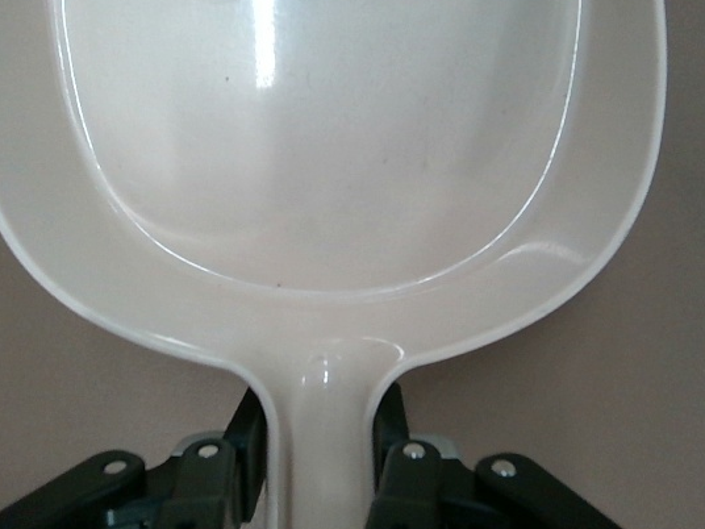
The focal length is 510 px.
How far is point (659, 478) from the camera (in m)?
0.21
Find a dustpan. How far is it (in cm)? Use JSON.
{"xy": [313, 154], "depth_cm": 20.3}
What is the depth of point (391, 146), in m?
0.20
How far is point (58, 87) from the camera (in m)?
0.20
